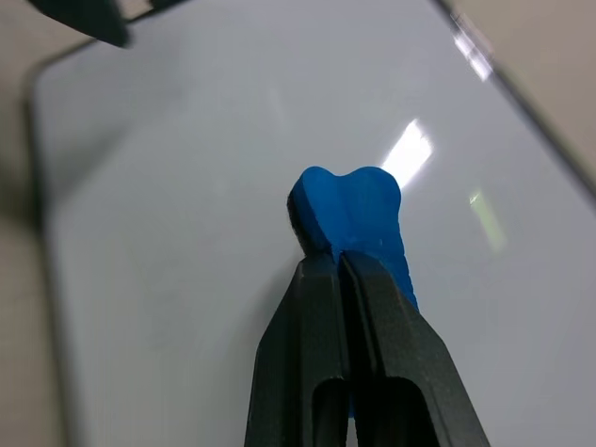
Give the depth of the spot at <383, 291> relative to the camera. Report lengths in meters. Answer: 0.072
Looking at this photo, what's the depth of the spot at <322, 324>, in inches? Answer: 2.6
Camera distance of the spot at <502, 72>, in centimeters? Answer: 17.6
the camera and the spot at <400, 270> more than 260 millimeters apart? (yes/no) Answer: No
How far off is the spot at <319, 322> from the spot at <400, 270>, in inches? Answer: 2.1
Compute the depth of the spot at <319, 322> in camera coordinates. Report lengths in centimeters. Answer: 6.6
